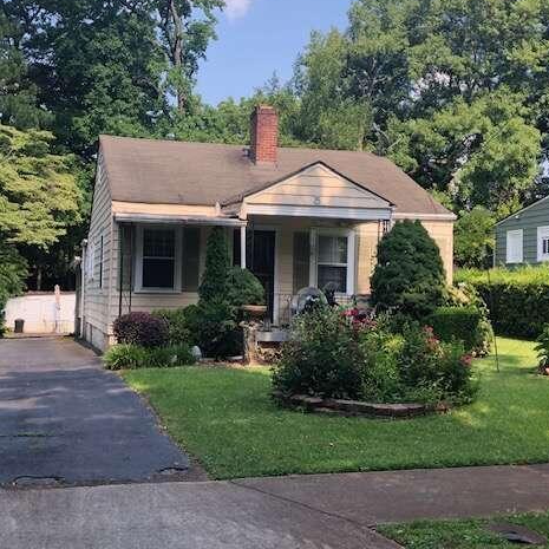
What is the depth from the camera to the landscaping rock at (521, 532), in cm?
472.7
